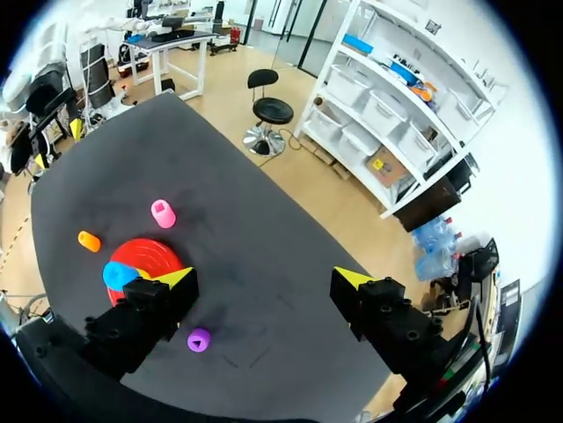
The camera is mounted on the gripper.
### The spot at x=411, y=250 vs the spot at x=279, y=73: is the first one farther from the camera? True or false?
false

### The spot at x=270, y=82 vs the spot at x=321, y=180: is the first one farther from the camera? True or false?
false

### The spot at x=273, y=120 vs the spot at x=139, y=280: is the first one farther from the camera? True or false?
true

### distance camera the spot at x=361, y=242
1.28 metres

